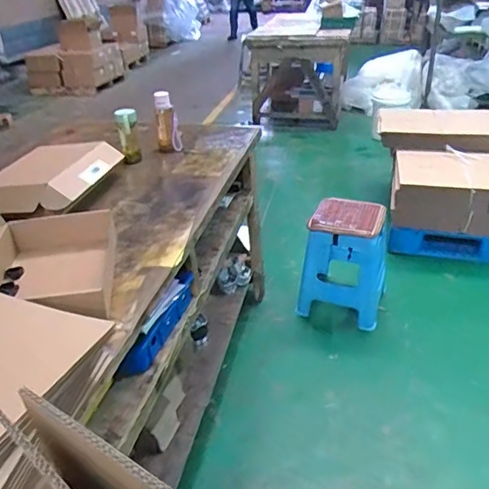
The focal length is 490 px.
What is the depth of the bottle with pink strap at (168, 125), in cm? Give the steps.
Edge pixels: (163, 90), (171, 152)
Physical size ≈ 22.5 cm
Size in pixels = √((171 − 163)² + (152 − 90)²) = 63 px
Depth = focal length × physical size / size in pixels = 490 × 22.5 / 63 = 175.0 cm
